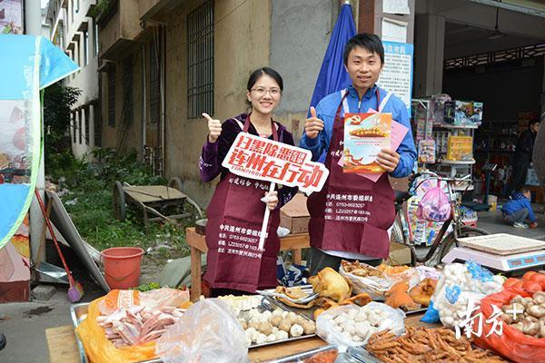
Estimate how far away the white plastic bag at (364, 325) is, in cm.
180.6
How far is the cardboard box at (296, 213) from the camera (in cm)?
383.8
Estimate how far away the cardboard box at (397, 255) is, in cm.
482.8
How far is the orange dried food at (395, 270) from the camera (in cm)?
237.5
